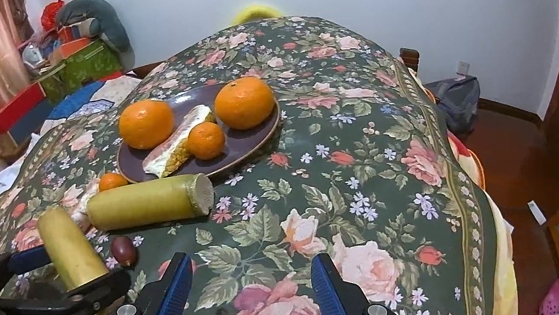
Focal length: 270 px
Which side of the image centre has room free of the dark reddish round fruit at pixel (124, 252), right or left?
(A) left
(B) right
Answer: B
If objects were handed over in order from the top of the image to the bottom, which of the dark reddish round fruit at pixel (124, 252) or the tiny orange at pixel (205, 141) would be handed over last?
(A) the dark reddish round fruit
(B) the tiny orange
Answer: A
